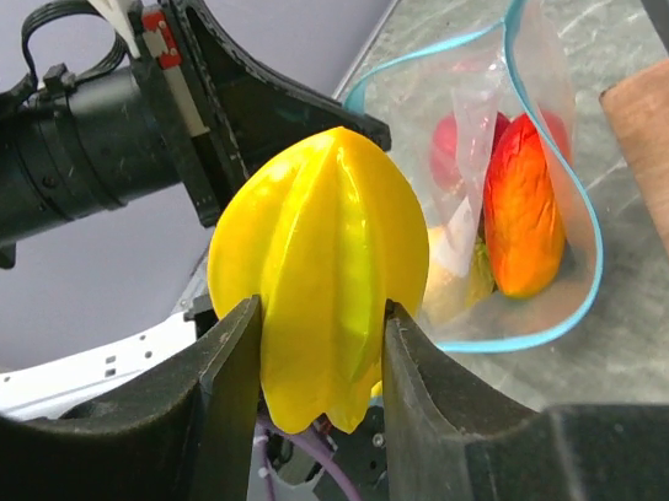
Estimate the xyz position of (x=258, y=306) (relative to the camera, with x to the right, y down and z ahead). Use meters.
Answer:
(-0.019, 0.014, 0.137)

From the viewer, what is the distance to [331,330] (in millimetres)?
133

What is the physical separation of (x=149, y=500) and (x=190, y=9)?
7.61 inches

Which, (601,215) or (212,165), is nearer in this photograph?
(212,165)

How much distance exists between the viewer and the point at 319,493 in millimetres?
452

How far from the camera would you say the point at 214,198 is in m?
0.234

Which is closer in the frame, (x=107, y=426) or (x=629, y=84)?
(x=107, y=426)

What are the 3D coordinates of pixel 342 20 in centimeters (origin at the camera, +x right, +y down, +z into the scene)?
(1.0, -28.9, 66.3)

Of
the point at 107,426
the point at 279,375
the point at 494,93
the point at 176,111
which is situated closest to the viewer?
the point at 107,426

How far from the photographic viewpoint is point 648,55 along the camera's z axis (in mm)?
397

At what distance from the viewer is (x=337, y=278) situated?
128 mm

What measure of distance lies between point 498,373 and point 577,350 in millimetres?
59

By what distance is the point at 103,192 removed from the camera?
0.232 metres

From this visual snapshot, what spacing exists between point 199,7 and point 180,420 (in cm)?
18.3

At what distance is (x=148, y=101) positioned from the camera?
20.9cm

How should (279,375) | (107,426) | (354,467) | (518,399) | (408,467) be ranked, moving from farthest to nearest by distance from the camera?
(354,467)
(518,399)
(279,375)
(408,467)
(107,426)

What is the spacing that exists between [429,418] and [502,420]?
0.43 inches

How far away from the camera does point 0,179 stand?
215 mm

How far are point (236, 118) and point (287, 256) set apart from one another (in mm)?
137

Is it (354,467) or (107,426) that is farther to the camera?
(354,467)

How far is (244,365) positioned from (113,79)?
0.163 metres

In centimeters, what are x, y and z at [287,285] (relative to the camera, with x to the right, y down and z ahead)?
(-1.1, 0.8, 12.6)

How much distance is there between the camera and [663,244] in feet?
1.131
